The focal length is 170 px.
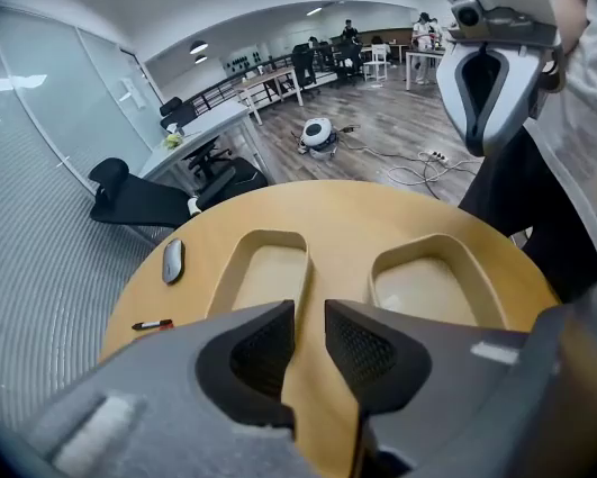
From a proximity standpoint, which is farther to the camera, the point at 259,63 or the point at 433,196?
the point at 259,63

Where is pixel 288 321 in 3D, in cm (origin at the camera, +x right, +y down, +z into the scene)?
(-0.7, 5.3, 10.5)

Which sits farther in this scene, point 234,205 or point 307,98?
point 307,98

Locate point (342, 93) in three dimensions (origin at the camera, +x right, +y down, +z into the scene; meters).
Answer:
(0.843, -2.814, 2.543)

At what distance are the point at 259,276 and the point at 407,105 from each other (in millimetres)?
3044

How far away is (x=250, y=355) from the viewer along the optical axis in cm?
7.2

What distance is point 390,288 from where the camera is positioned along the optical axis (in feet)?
0.621

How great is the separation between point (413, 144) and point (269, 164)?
1449mm

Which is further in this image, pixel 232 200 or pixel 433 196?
pixel 433 196

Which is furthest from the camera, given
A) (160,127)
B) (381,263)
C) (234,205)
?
(160,127)

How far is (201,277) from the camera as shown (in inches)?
11.73

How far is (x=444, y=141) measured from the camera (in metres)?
1.240

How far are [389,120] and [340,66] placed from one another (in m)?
2.658

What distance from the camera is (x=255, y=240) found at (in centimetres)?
26.5

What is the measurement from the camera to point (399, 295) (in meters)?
0.183

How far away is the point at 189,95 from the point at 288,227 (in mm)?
4596

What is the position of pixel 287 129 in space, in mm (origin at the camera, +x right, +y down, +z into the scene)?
(-179, -1603, 2193)

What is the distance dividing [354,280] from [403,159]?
1586 millimetres

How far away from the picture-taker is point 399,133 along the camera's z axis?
58.48 inches

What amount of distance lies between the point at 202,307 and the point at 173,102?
2.938 m

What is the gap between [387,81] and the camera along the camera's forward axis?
249.2 centimetres

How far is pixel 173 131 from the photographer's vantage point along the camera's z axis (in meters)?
1.008

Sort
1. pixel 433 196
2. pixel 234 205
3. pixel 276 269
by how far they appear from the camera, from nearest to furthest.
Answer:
pixel 276 269
pixel 234 205
pixel 433 196
